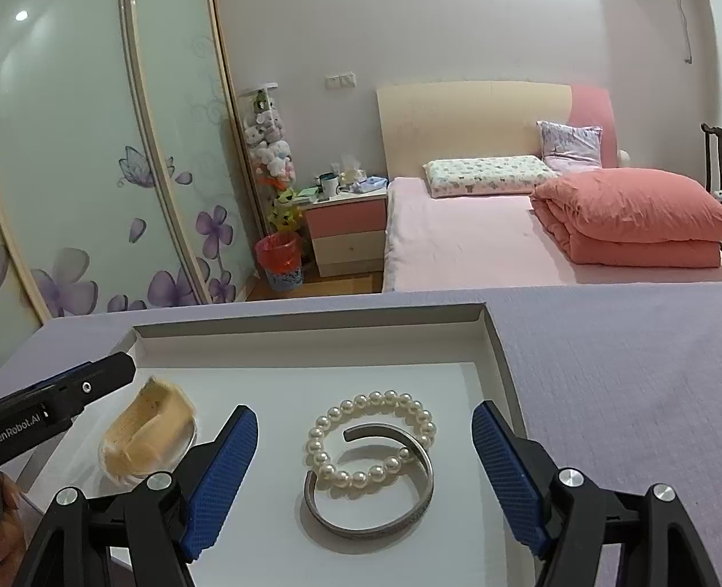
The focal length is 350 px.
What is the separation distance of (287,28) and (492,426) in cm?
232.3

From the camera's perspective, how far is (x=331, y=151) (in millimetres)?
2031

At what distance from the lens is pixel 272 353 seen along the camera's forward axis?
0.277 metres

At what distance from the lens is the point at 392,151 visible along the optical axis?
1.930 meters

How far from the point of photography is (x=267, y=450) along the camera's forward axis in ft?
0.654

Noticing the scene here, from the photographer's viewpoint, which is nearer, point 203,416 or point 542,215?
point 203,416

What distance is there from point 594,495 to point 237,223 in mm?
2153

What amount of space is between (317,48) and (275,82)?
0.331 meters

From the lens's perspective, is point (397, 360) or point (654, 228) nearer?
point (397, 360)

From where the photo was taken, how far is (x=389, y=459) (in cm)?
17.4

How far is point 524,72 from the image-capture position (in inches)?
63.79

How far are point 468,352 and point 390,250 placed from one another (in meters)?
1.005

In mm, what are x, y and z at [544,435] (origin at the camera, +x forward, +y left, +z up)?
(175, -108, -82)

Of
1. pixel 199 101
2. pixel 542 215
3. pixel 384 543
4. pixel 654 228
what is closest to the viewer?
pixel 384 543

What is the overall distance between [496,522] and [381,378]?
129mm

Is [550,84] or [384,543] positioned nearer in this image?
[384,543]

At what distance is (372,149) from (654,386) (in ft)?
6.719

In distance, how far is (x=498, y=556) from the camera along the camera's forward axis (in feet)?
0.389

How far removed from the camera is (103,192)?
3.291 feet

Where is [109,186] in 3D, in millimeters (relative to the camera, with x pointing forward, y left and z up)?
(1033, 937, 418)

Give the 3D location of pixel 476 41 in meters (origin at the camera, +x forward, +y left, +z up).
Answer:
(1.580, -0.651, 1.472)

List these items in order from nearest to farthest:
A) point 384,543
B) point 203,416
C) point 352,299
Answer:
point 384,543, point 203,416, point 352,299

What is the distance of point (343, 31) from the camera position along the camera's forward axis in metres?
1.650
